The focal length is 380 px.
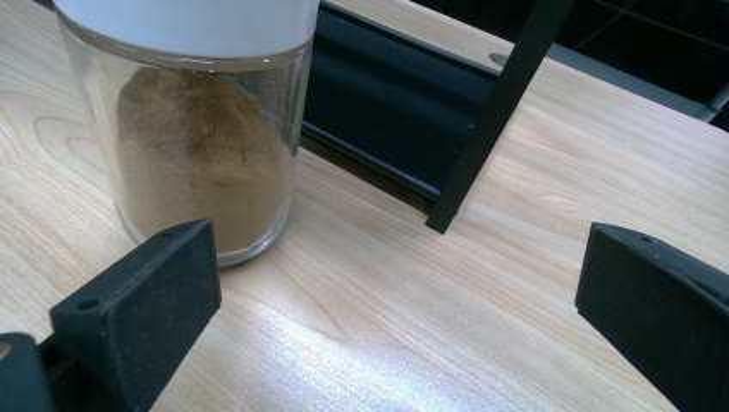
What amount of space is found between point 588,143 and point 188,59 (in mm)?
226

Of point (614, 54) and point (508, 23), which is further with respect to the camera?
point (508, 23)

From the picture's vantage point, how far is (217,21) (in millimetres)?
50

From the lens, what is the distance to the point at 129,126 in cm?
6.1

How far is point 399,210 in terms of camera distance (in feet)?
0.426

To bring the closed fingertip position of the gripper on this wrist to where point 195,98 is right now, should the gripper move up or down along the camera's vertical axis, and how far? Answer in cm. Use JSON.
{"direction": "up", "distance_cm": 2.3}

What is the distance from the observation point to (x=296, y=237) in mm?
109

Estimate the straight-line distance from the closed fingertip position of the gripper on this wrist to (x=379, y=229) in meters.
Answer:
0.009

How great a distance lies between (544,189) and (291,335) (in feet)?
0.426

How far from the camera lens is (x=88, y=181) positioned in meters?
0.108

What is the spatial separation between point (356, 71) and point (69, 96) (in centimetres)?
12.1

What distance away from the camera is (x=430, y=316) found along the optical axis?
0.329 feet

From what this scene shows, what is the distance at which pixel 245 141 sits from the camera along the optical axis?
0.068 meters

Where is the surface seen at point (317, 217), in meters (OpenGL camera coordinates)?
(-0.015, -0.004, -0.118)

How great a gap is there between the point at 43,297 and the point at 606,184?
21.8 cm

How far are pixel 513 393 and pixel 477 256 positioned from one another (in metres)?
0.044

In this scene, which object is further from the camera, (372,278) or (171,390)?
(372,278)

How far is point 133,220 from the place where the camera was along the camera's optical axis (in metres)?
0.081

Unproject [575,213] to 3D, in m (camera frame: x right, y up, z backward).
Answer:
(0.089, -0.003, -0.157)

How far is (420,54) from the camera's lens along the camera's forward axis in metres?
0.233

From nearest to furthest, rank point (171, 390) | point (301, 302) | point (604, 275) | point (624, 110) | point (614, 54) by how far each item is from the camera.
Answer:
point (604, 275), point (171, 390), point (301, 302), point (624, 110), point (614, 54)

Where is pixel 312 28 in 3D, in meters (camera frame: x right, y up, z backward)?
(-0.009, 0.032, -0.067)

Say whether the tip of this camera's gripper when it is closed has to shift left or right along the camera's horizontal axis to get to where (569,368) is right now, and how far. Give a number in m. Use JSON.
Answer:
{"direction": "right", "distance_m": 0.046}

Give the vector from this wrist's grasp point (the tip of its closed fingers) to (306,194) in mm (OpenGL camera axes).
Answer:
(-28, 10, -12)

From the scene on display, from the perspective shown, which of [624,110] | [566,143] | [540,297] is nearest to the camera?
[540,297]

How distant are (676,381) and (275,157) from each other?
7.1cm
